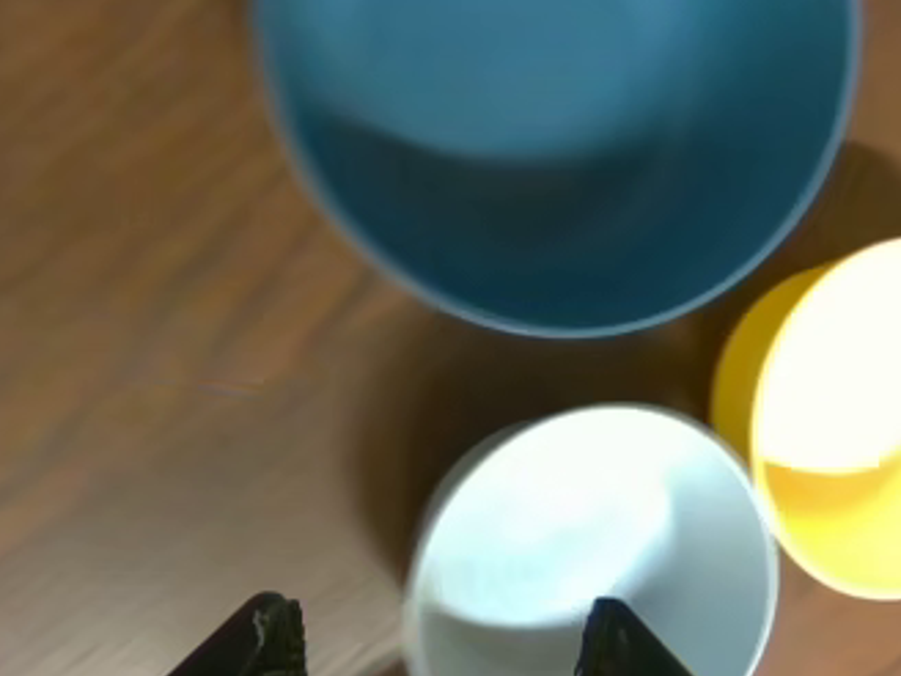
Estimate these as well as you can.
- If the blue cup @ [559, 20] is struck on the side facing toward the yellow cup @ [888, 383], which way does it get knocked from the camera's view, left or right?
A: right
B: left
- B: left
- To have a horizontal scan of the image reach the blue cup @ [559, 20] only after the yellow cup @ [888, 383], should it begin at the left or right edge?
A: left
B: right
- B: right
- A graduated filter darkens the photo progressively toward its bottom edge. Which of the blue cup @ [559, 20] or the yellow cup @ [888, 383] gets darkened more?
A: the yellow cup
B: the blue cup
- A: the yellow cup
